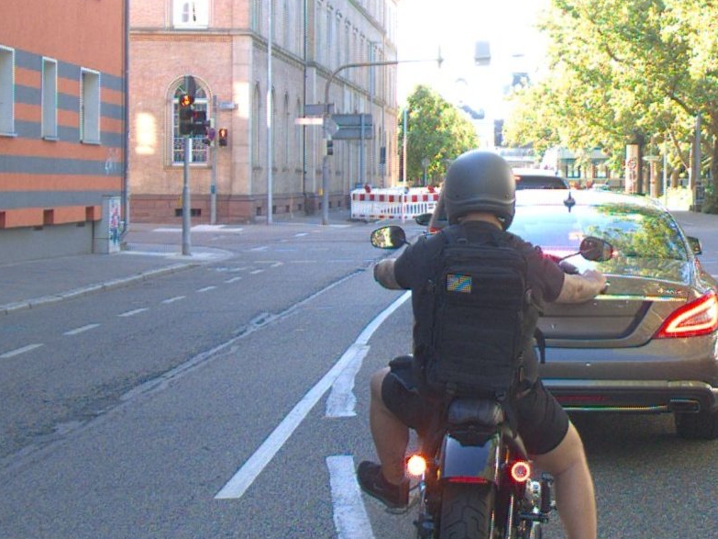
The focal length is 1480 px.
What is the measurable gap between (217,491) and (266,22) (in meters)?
45.0

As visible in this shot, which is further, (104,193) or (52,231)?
(104,193)

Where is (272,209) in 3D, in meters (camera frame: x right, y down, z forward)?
(-2.80, -1.87, 49.29)

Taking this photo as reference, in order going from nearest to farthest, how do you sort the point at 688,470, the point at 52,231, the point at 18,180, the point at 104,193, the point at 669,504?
the point at 669,504 → the point at 688,470 → the point at 18,180 → the point at 52,231 → the point at 104,193

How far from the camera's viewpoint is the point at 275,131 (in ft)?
178

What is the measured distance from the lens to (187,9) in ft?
162

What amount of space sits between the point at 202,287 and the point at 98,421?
11965mm

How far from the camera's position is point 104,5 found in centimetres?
3026

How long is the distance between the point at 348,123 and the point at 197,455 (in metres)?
56.8

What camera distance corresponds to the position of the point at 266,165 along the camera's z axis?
171ft

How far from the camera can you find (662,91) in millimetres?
74223

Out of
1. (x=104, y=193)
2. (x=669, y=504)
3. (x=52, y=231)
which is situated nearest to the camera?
(x=669, y=504)

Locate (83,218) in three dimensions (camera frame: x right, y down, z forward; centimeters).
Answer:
(-519, -94, 2915)

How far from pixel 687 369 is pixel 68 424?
4.24 meters

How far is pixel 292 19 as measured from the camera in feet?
188

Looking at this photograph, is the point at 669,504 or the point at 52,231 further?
the point at 52,231

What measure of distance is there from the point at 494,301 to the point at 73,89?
2451 cm

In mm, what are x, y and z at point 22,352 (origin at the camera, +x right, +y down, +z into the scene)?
(-3047, 708, 14156)

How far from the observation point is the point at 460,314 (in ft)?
16.1

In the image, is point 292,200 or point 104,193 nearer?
point 104,193

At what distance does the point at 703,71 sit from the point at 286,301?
4173 cm

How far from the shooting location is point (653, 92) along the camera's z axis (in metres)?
76.3

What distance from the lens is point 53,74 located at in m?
27.5
